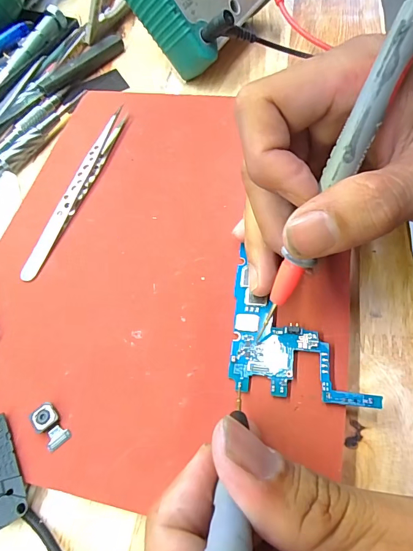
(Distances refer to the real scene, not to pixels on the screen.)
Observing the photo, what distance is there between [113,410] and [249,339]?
0.067m

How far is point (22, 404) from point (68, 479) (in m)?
0.040

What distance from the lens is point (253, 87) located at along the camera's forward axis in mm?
123

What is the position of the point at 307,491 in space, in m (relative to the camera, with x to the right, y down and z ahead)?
(0.025, 0.053, 0.089)

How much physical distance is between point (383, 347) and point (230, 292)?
2.92 inches

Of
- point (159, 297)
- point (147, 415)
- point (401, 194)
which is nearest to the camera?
point (401, 194)

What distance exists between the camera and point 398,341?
16.4 centimetres

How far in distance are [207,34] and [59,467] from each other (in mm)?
261

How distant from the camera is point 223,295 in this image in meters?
0.176

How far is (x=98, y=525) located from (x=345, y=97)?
18.6 cm

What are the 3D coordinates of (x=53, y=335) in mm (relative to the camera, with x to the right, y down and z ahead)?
(-75, 29, 176)

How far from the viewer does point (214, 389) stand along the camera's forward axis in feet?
0.508

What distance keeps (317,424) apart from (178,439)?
0.056 meters

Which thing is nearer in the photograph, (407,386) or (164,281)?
(407,386)

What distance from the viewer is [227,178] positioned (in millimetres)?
214

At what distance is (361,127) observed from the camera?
11.9cm

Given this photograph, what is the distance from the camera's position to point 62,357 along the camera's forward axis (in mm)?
170

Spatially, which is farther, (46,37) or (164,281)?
(46,37)

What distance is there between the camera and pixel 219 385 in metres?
0.155

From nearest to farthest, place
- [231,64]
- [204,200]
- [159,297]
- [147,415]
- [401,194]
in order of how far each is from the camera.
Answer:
[401,194] → [147,415] → [159,297] → [204,200] → [231,64]

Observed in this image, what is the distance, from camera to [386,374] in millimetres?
158

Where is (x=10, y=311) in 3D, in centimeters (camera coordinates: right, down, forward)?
(-10.1, 1.8, 18.6)

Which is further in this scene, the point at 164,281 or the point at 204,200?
the point at 204,200
